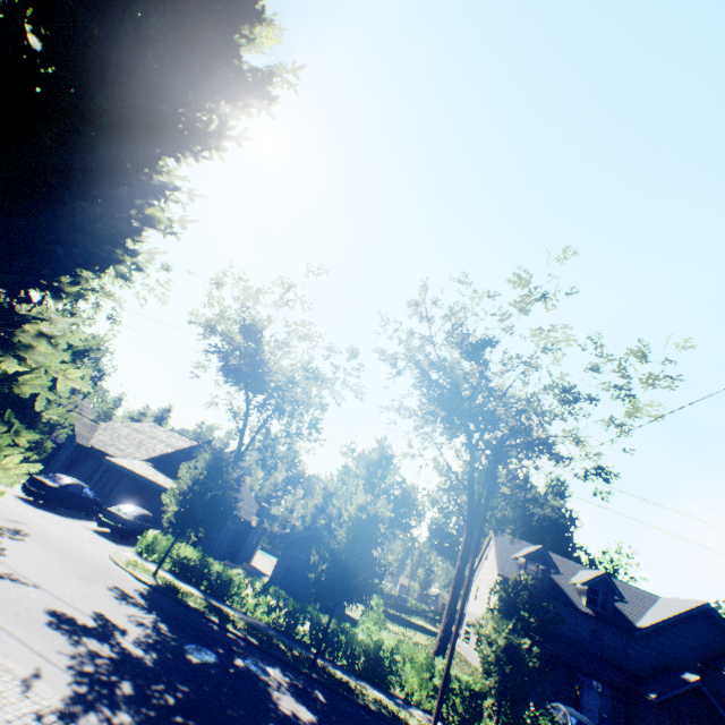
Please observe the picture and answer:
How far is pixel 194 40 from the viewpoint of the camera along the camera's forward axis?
24.3 ft

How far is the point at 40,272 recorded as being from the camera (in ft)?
18.3

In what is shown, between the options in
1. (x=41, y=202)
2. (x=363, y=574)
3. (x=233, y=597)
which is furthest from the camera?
(x=233, y=597)

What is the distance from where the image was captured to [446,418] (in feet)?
81.4

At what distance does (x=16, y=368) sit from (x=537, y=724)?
21.7 m

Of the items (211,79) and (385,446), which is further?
(385,446)

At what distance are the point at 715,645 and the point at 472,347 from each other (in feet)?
101

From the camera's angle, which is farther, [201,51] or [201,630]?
[201,630]

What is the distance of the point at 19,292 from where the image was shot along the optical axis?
5.57 m

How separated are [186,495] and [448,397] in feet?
52.3

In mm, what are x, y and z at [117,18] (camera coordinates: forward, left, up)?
(5441, 3681, 5161)

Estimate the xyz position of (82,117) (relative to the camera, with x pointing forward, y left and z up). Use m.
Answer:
(5.41, 4.18, 3.66)

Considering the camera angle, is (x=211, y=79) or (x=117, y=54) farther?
(x=211, y=79)

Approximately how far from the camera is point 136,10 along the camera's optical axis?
5.57 meters

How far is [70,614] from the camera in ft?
32.1

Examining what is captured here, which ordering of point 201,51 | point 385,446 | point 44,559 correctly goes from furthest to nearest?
point 385,446
point 44,559
point 201,51

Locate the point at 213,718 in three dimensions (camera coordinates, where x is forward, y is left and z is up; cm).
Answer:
(820, 337, -806)

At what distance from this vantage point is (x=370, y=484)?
61750 mm

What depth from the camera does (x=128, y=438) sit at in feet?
114

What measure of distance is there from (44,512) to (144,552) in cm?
520

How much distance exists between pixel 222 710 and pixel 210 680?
142cm

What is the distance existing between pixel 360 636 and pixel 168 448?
26.4 metres

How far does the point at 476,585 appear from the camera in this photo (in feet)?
122
